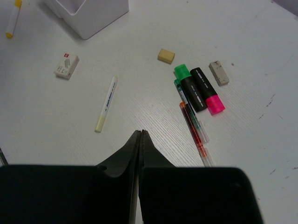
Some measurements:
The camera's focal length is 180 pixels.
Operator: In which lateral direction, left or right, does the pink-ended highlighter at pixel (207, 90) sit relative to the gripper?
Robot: Right.
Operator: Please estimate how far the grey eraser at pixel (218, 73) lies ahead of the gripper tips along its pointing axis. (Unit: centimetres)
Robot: 22.8 centimetres.
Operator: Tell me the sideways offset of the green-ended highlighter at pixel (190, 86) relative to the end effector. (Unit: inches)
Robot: Right 3.4 inches.
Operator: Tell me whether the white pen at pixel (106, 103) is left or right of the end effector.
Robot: Left.
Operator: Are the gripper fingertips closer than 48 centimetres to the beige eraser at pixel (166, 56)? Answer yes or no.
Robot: Yes.
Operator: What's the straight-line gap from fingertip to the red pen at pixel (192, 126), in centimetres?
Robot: 21.5 centimetres.
